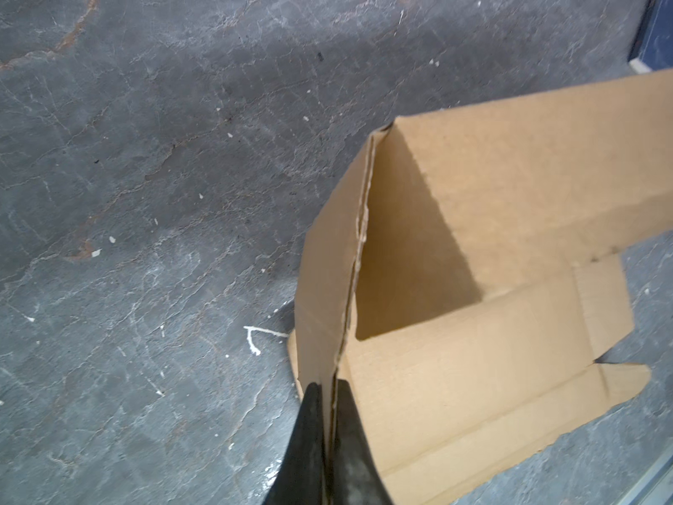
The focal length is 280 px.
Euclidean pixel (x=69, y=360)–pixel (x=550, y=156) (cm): 29.9
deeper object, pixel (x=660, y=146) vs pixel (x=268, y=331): pixel (x=268, y=331)
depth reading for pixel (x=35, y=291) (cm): 20.2
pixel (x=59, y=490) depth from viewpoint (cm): 19.9
